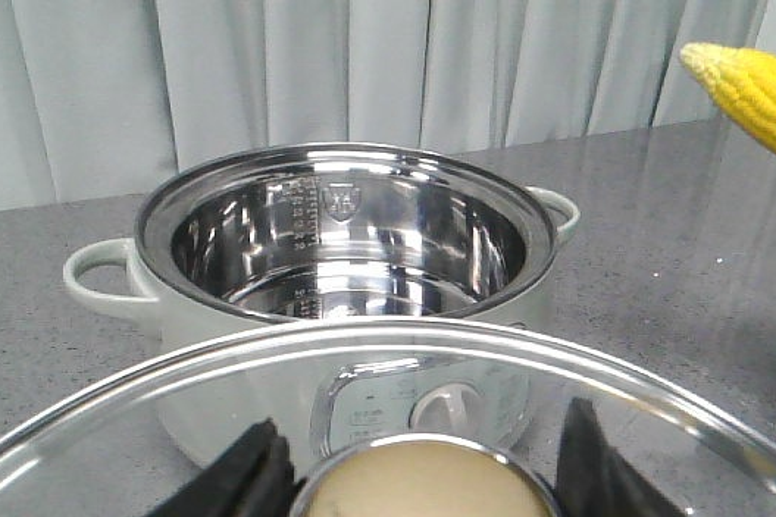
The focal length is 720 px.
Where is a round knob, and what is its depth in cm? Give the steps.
Pixel: (453, 407)
Edge pixels: (415, 404), (482, 411)
Span in the image = sqrt((482 - 415)**2 + (411 - 404)**2) = 67 px
Physical span ~ 2.9 cm
Depth = focal length * physical span / span in the image = 720 * 2.9 / 67 = 31.2 cm
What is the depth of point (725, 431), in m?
0.165
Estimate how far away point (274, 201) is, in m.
0.496
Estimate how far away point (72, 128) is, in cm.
67.1
